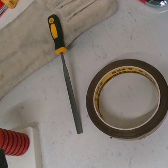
**Question:** What lateral correction lines the TCP up with the tape roll located at (128, 98)?
1: left: 3.7cm
2: right: 3.7cm
**Answer:** 2

**Question:** What's the remaining forward stroke to the tape roll located at (128, 98)?
1: 3.3cm
2: 9.2cm
3: 5.5cm
4: 15.4cm
**Answer:** 4

